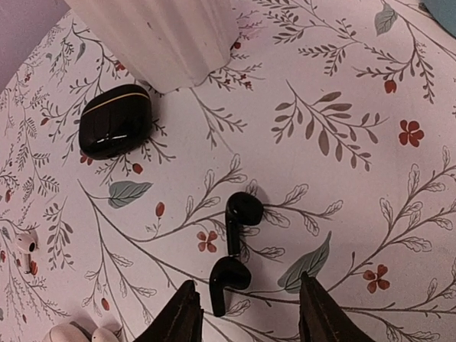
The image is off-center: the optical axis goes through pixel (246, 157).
What would the camera-frame (x right, y down, z forward) coordinates of the white vase be, in centimetres, if you shifted the origin to the gripper's fingertips?
(-3.8, -11.6, 1.9)
Express the glossy black earbud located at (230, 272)'s location in a fingertip-centered frame whose axes match the camera (x right, y down, z forward). Units: centimetres.
(-0.8, 0.1, 1.9)
